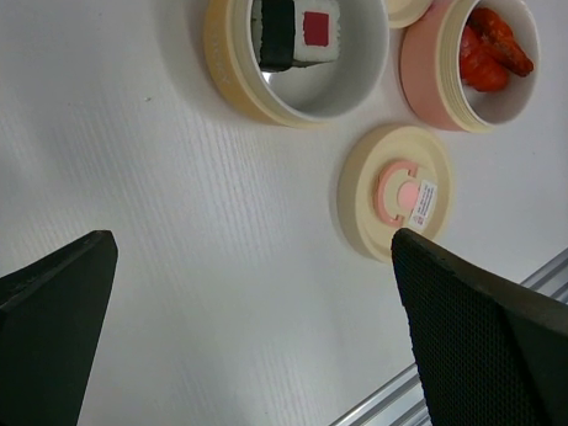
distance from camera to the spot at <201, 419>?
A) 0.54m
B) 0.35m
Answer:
B) 0.35m
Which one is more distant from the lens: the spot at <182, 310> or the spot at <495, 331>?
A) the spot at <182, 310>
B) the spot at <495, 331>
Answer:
A) the spot at <182, 310>
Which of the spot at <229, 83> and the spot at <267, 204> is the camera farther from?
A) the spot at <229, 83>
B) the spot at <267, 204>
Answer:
B) the spot at <267, 204>
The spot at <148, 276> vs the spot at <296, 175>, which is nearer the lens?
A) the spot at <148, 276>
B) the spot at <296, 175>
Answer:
A) the spot at <148, 276>
